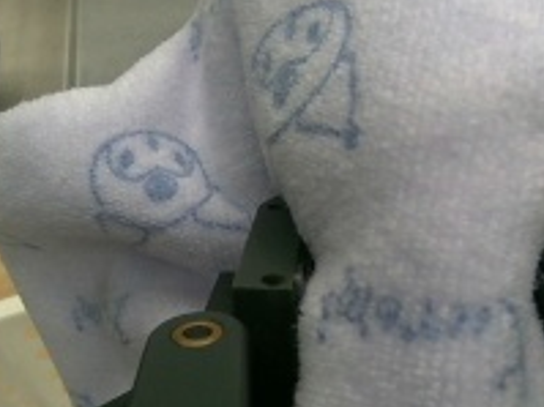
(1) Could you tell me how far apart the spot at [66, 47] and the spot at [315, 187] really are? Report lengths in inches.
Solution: 82.8 in
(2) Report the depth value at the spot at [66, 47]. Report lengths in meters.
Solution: 2.018 m
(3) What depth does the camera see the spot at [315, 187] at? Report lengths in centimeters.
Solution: 8.4 cm
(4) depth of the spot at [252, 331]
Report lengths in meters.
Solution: 0.079 m
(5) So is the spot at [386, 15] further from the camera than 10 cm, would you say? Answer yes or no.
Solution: no
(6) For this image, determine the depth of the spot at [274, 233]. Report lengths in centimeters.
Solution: 9.2 cm
